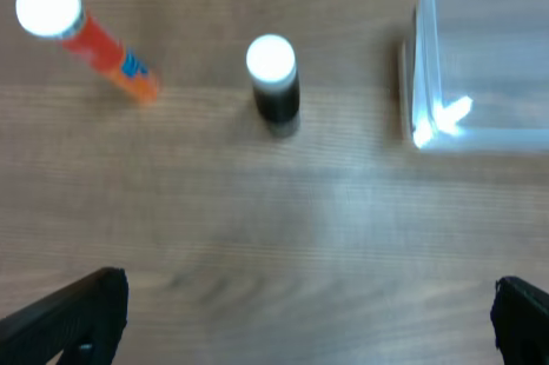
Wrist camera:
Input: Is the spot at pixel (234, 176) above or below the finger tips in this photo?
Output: Above.
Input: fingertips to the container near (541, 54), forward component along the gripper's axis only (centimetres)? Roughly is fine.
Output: 28 centimetres.
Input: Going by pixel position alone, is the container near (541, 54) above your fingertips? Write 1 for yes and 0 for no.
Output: 1.
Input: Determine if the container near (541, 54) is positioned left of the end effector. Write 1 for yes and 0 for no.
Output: 0
